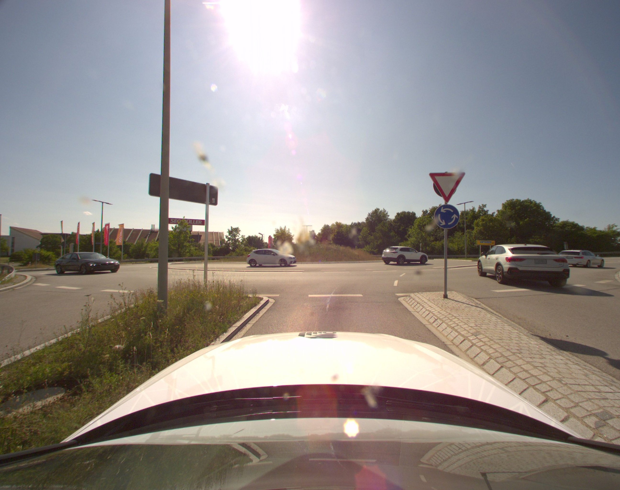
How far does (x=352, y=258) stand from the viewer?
2720 cm

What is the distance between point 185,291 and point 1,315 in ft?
13.9

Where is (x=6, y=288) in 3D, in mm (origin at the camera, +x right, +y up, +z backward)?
(-11727, -1676, -8830)

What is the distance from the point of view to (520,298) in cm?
637

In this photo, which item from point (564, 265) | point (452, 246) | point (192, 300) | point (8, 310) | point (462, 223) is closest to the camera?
point (192, 300)

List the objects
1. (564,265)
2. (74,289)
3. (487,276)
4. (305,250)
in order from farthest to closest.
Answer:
(305,250), (487,276), (74,289), (564,265)

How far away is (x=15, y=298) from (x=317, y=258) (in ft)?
70.2

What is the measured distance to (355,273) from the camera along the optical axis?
503 inches

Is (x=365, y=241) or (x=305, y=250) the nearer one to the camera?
(x=305, y=250)

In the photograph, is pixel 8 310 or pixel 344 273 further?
pixel 344 273

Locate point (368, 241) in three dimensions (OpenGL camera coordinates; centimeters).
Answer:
(1465, 52, -6266)

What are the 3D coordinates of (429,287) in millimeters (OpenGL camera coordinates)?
(4033, -1513, -8162)

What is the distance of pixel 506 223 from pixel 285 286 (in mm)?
59863

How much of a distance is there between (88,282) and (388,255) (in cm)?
1849

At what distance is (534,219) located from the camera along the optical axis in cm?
5088

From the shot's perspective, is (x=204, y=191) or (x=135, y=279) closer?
(x=204, y=191)

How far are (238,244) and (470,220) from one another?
190 feet

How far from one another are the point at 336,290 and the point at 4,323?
7.72 m

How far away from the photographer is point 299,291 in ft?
24.6

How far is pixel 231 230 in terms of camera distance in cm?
6567

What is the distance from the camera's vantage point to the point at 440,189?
5669 mm

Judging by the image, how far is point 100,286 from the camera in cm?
930

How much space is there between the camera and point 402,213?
233 ft
